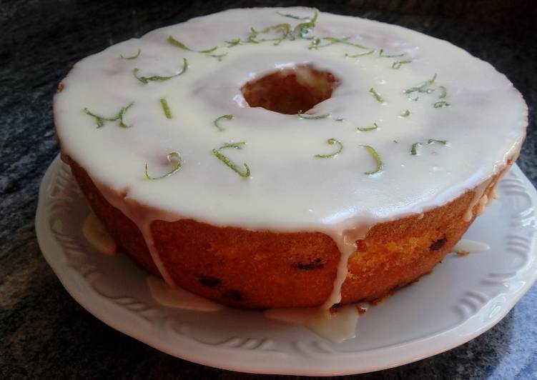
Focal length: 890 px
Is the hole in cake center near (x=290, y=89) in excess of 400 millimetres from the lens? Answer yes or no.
Yes

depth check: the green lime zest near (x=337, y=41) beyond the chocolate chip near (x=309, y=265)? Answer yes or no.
Yes

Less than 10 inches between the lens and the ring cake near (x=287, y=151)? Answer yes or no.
No

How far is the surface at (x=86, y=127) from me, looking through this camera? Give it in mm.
439 millimetres

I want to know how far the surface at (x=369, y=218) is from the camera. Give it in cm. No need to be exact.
39 centimetres

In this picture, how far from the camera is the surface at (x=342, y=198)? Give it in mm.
395 millimetres

